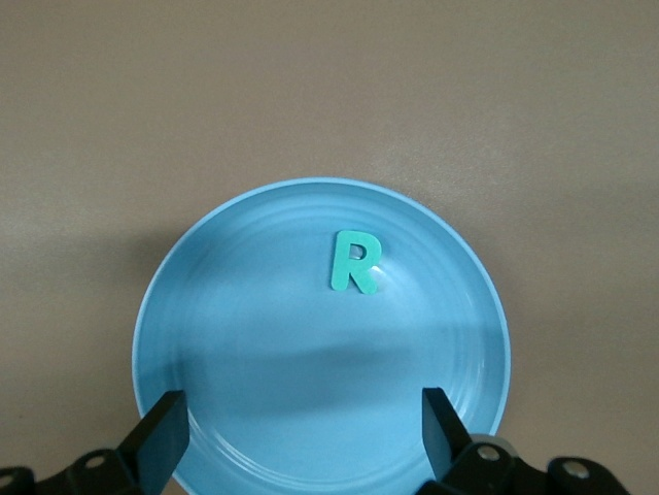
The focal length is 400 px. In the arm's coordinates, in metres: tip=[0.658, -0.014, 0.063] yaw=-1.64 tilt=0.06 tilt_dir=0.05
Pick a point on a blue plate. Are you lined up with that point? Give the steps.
Blue plate: at (303, 368)
Spot straight below the gripper: (312, 348)
Gap right in the picture ≈ -0.006 m
Gap up in the picture ≈ -0.012 m
Picture right, in the arm's axes = (cos(yaw), sin(yaw)) = (cos(-1.64), sin(-1.64)) = (-0.069, -0.998)
Picture up, in the arm's axes = (-sin(yaw), cos(yaw)) = (0.998, -0.069)
Move = gap right * picture right + gap up * picture up = -0.006 * (-0.069, -0.998) + (-0.012) * (0.998, -0.069) = (-0.012, 0.007) m
New position = tip + move = (0.658, -0.014) + (-0.012, 0.007) = (0.646, -0.007) m
Distance to move = sqrt((-0.012)^2 + 0.007^2) = 0.014 m
Lined up (within 0.02 m)? 0.014 < 0.02, so yes
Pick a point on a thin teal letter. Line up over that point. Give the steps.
Thin teal letter: at (346, 267)
Spot straight below the gripper: (312, 348)
Gap right in the picture ≈ 0.019 m
Gap up in the picture ≈ 0.046 m
Picture right, in the arm's axes = (cos(yaw), sin(yaw)) = (cos(-1.64), sin(-1.64)) = (-0.069, -0.998)
Picture up, in the arm's axes = (-sin(yaw), cos(yaw)) = (0.998, -0.069)
Move = gap right * picture right + gap up * picture up = 0.019 * (-0.069, -0.998) + 0.046 * (0.998, -0.069) = (0.045, -0.022) m
New position = tip + move = (0.658, -0.014) + (0.045, -0.022) = (0.703, -0.036) m
Distance to move = sqrt(0.045^2 + (-0.022)^2) = 0.050 m
Already lined up (within 0.02 m)? 0.050 >= 0.02, so no
